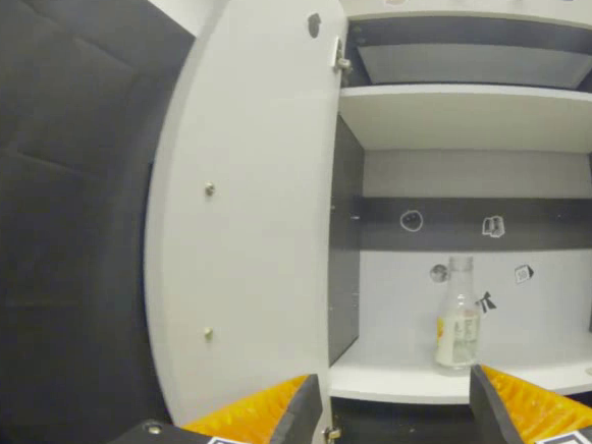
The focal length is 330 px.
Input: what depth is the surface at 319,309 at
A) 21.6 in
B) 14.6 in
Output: B)
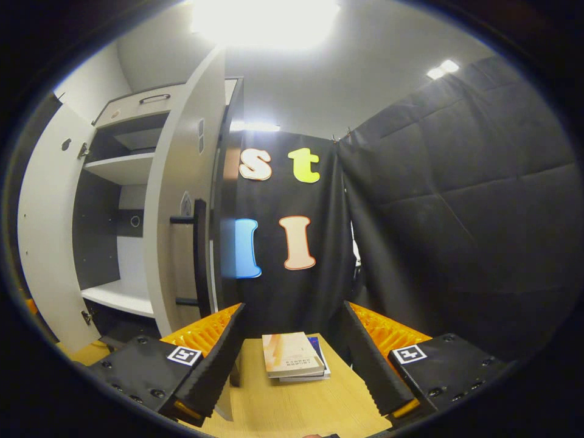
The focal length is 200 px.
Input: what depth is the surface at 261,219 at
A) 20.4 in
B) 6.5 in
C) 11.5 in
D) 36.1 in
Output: D)
